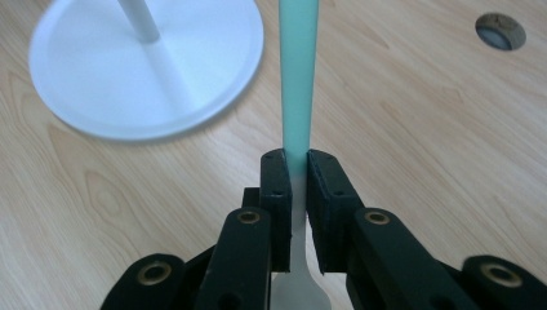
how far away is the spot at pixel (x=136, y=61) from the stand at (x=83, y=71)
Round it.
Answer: 2 in.
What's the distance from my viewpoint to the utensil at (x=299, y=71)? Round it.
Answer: 3 in.
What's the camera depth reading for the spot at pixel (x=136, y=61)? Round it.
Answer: 10 in.
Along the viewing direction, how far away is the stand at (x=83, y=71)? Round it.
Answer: 9 in.
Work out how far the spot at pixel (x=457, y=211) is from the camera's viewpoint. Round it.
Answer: 8 in.
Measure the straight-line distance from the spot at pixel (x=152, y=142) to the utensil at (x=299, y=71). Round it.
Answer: 7 in.
